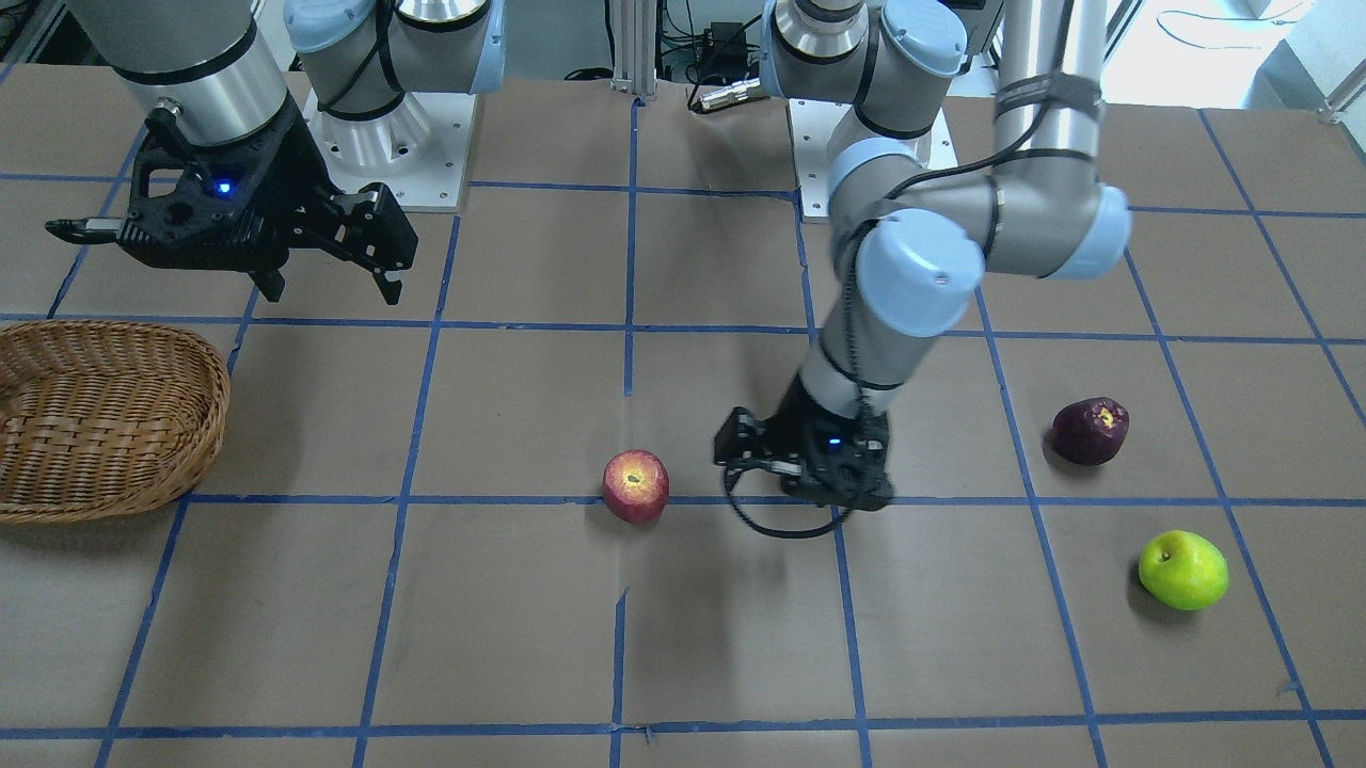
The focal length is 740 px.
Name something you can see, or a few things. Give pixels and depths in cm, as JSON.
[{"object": "dark red apple", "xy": [1085, 432], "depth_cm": 85.0}, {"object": "green apple", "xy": [1184, 570], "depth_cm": 76.8}, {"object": "aluminium frame post", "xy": [632, 22], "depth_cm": 109.0}, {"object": "woven wicker basket", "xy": [98, 419], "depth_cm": 85.4}]
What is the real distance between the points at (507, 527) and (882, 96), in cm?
71.8
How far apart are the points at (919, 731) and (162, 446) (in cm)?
87.2
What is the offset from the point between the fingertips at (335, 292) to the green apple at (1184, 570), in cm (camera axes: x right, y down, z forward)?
78.6, 26.2, 19.1
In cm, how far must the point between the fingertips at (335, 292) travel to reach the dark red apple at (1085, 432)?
78.8
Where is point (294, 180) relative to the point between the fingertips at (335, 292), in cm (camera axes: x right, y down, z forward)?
3.3, -5.2, -12.4
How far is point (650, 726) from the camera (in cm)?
73.4
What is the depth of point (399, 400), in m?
0.903
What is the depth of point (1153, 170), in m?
1.163
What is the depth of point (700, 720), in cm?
74.2
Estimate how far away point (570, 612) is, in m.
0.787
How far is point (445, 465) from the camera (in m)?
0.865
